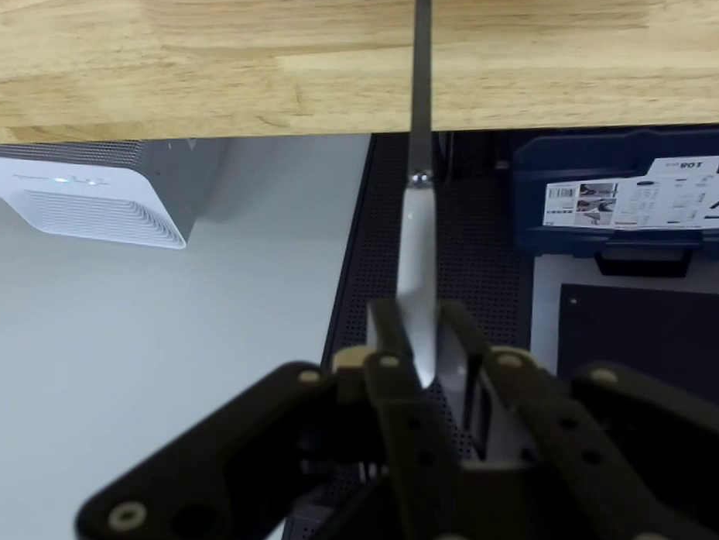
The point at <351, 33> or the point at <18, 421>, which one's closer?
Answer:
The point at <351, 33>
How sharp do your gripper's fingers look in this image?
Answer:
They look blurry and out of focus.
Compute the depth of the point at <522, 487> in camera coordinates. (Unit: mm)
Answer:
Approx. 93 mm
What distance is the point at <417, 211> from the camera at (mm)?
Answer:
Approx. 164 mm
please estimate depth for the point at <96, 441>
(Unit: mm)
Answer:
Approx. 956 mm
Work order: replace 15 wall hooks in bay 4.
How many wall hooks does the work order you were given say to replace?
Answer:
The work order says to replace 15 wall hooks.
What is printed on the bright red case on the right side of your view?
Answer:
The case is dark blue, not red.
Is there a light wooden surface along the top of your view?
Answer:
Yes, there is.
